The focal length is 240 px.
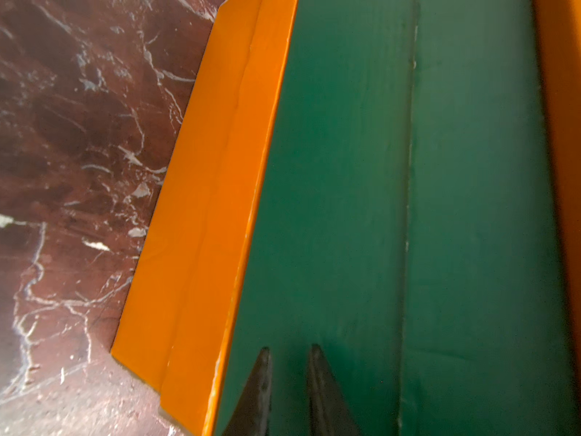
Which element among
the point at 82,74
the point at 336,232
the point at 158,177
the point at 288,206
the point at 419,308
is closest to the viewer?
the point at 419,308

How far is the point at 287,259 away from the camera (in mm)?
110

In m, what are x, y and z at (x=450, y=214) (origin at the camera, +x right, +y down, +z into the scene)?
(0.052, -0.001, 0.080)

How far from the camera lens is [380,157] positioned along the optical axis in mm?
98

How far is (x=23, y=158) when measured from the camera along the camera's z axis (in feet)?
0.474

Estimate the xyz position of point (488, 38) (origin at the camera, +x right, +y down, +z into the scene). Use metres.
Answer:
(0.074, -0.062, 0.090)

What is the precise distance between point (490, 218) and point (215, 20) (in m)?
0.306

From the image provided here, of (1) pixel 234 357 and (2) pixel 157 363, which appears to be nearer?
(1) pixel 234 357

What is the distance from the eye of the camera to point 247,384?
7.4 centimetres

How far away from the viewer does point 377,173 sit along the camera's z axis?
0.097m

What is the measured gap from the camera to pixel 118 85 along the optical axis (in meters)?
0.186

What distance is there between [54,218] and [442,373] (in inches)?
8.54

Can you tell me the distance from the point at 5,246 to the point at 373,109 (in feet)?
0.689

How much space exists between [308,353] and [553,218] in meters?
0.084

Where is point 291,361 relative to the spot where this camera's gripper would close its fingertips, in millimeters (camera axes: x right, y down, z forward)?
(1, 1, -3)

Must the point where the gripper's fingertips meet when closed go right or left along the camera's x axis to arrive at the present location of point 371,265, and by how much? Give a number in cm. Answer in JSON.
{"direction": "right", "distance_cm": 2.9}

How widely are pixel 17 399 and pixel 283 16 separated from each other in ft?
0.943

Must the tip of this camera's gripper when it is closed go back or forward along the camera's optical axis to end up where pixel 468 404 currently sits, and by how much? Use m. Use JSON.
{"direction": "back", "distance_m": 0.031}

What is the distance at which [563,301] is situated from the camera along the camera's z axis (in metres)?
0.061

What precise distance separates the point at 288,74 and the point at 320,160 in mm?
76

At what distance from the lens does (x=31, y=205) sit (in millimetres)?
148

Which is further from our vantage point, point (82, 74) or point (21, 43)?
point (82, 74)

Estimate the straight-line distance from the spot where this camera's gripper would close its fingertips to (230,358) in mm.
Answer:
39

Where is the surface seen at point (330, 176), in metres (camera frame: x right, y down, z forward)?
(0.018, -0.017, 0.109)

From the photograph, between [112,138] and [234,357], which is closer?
[234,357]

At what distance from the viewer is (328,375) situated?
0.077 meters

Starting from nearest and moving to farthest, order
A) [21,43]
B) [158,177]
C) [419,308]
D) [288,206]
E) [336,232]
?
[419,308]
[336,232]
[288,206]
[21,43]
[158,177]
